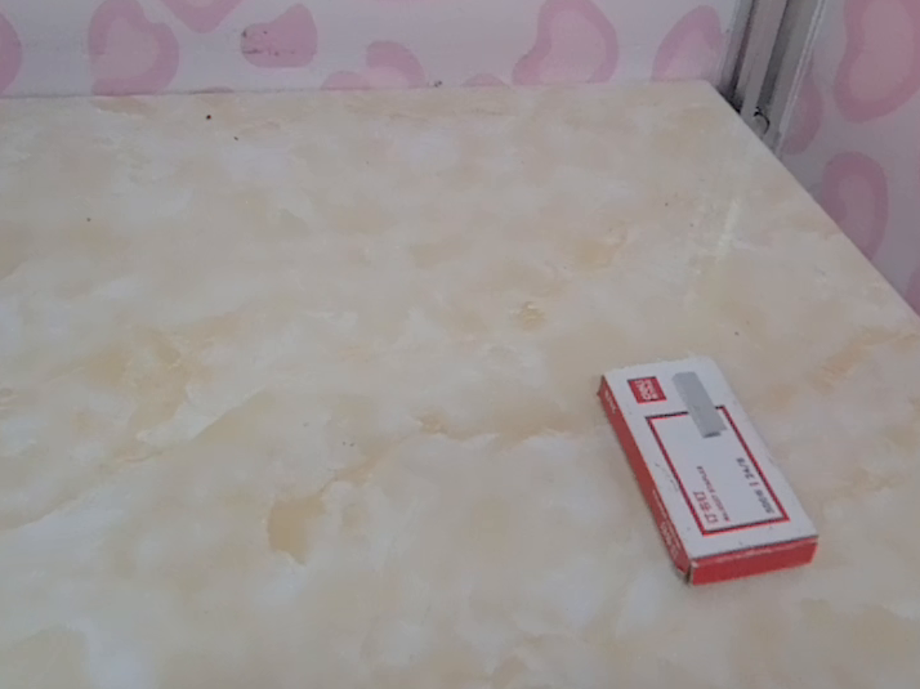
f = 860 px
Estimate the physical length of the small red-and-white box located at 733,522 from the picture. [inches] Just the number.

2.8

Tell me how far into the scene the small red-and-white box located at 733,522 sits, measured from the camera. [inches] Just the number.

9.4

